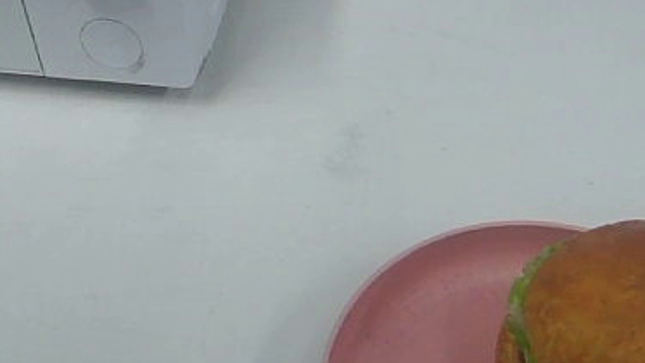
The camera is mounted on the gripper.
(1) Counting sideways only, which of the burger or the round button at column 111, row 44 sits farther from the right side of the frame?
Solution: the round button
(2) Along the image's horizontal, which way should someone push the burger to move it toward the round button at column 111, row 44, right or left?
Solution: left
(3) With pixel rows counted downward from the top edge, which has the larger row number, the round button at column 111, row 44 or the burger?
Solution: the burger
